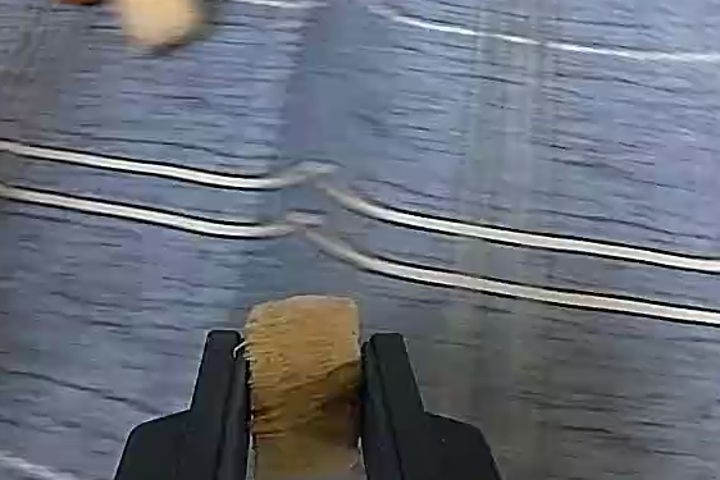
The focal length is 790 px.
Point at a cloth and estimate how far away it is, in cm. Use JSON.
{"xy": [564, 62], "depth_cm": 22.5}
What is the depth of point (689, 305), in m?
0.173
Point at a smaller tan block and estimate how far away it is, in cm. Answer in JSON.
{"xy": [304, 384], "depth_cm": 11.0}
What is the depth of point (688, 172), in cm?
19.6
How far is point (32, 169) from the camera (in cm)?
21.9
